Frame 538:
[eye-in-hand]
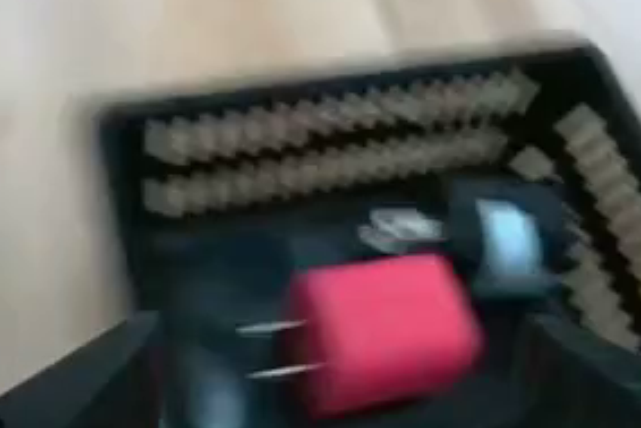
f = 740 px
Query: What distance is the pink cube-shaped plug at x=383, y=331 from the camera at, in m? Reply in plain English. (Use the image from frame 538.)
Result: Estimated at 0.188 metres.
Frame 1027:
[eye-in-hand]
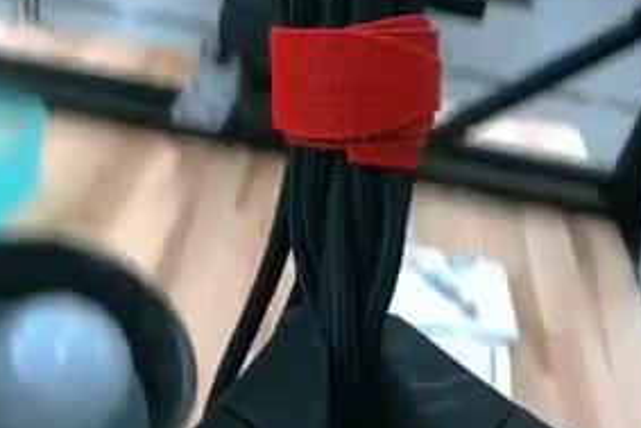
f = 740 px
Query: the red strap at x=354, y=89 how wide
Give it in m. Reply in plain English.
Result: Best guess: 0.021 metres.
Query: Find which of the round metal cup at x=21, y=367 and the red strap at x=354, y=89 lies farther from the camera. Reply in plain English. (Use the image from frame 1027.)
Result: The round metal cup sits farther back.
